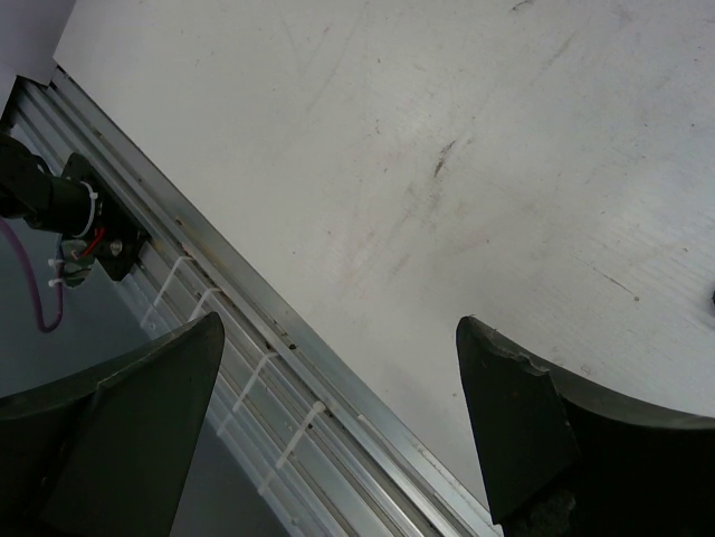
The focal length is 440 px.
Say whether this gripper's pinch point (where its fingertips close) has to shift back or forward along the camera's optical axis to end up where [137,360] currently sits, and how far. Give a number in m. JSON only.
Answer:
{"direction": "back", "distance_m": 0.051}

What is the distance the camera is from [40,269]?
0.58 metres

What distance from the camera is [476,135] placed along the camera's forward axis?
0.30 metres

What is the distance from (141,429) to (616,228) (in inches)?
10.16

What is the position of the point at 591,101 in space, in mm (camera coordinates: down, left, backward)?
(-106, -142, -263)

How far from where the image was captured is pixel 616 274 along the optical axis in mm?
249

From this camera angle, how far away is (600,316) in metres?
0.25

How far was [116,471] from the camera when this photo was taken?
8.5cm

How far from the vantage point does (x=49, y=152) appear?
0.61 m

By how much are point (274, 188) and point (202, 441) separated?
24.1cm

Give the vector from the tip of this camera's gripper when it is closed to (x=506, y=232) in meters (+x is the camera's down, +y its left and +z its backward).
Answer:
(-0.044, -0.102, -0.133)

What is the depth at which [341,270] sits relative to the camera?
343 mm

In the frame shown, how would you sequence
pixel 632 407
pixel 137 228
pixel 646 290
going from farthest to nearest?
pixel 137 228, pixel 646 290, pixel 632 407

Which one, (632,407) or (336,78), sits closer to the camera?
(632,407)

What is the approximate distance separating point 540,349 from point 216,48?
0.42m

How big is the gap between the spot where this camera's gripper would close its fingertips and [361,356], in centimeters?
18.4

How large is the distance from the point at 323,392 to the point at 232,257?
0.508 ft

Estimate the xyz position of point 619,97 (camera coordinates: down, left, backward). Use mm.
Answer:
(-105, -155, -256)

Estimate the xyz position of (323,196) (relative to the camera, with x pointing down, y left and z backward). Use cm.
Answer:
(-6.4, 2.8, -35.9)

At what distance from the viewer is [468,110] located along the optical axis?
0.992 ft

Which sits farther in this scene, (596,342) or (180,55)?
(180,55)

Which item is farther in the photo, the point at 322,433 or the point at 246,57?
the point at 246,57

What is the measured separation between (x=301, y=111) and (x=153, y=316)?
0.26 meters

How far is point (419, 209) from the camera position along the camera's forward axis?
0.32 m

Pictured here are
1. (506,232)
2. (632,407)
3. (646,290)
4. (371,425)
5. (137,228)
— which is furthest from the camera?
(137,228)

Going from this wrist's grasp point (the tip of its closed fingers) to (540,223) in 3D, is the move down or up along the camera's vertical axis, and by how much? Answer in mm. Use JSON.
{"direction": "up", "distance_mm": 49}

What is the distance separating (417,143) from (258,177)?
15.5 centimetres
